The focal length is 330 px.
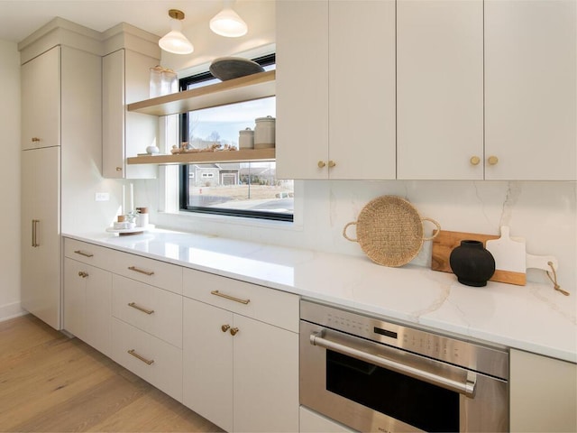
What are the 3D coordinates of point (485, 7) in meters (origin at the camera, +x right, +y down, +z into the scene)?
(0.72, -0.77, 1.20)

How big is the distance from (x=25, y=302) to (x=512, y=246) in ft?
13.0

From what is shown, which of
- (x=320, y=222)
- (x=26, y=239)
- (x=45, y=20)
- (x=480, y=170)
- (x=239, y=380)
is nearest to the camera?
(x=480, y=170)

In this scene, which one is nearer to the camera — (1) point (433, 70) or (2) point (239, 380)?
(1) point (433, 70)

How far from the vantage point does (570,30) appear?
3.54 feet

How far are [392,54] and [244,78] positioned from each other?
3.01 feet

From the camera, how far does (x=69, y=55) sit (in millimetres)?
2648

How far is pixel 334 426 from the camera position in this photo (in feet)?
4.28

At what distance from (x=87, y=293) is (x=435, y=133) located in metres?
2.57

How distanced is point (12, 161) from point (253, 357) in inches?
122

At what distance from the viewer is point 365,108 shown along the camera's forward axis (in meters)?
1.48

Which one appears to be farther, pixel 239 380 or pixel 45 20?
pixel 45 20

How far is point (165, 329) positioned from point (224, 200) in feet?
3.91

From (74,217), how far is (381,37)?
268 centimetres

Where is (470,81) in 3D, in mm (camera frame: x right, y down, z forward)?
(688, -510, 1240)

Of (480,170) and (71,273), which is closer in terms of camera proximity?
(480,170)

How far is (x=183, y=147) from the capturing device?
2467mm

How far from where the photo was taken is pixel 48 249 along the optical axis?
9.18ft

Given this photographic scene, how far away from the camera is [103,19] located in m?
2.58

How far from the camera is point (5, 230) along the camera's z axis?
10.1 feet

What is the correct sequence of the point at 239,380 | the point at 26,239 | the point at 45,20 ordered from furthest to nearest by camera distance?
1. the point at 26,239
2. the point at 45,20
3. the point at 239,380

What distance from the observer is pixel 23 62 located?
9.82 ft

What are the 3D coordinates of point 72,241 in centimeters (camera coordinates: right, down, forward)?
(-172, 20, 261)
